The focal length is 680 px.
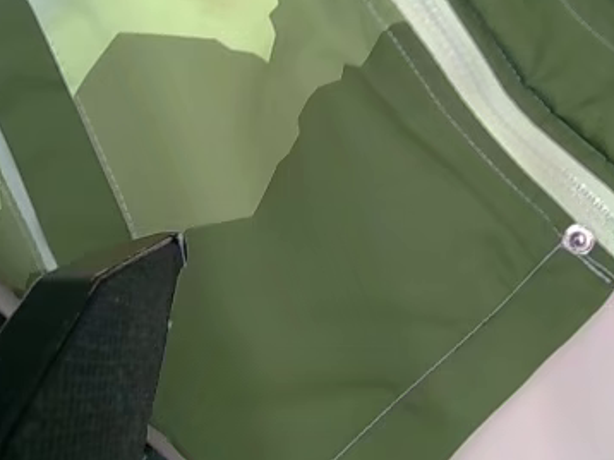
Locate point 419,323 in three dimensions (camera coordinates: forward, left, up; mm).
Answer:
(196, -33, -27)

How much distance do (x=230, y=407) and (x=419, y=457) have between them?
5.2cm

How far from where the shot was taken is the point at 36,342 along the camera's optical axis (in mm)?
68

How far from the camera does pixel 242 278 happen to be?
0.629ft

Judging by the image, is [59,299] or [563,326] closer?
[59,299]

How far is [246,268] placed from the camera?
0.632 feet

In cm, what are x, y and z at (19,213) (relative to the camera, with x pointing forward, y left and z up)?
(18.4, 7.4, 0.4)

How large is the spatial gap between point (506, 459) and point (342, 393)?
5.2 centimetres

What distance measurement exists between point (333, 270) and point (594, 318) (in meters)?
0.081

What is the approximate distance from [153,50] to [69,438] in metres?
0.148

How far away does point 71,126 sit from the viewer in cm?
18.8

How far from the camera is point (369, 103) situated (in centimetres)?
21.5

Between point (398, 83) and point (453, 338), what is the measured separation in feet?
0.276

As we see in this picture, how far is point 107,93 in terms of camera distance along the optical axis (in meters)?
0.191

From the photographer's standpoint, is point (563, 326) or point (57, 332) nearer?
point (57, 332)

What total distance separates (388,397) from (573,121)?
11.1cm

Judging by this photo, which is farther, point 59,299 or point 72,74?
point 72,74

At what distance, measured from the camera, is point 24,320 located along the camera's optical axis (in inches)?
2.85

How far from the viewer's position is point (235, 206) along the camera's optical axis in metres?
0.195

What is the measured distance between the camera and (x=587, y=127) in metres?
0.219

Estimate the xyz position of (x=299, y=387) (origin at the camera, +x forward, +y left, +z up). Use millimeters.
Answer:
(186, 2, -42)
